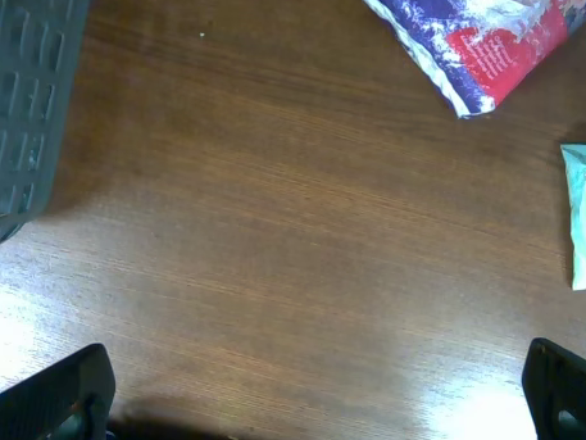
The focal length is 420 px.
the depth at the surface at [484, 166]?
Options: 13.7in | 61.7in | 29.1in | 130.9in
13.7in

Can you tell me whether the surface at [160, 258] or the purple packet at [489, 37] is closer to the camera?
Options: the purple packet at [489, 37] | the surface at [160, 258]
the purple packet at [489, 37]

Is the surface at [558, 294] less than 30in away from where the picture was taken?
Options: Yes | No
Yes

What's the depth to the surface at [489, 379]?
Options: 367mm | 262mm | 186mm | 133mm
367mm

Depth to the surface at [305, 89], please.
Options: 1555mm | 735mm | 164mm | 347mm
347mm

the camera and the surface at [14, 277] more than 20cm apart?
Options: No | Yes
Yes

